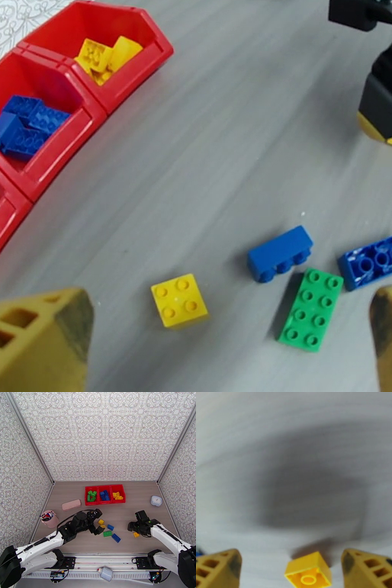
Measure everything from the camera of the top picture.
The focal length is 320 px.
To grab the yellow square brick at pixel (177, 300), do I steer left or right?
left

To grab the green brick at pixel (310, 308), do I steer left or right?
right

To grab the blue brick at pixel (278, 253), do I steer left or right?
right

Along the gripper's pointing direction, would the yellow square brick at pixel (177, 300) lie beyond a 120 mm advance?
No.

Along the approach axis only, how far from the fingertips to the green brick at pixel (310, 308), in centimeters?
7.8

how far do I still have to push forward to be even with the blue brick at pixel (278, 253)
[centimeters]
11.1

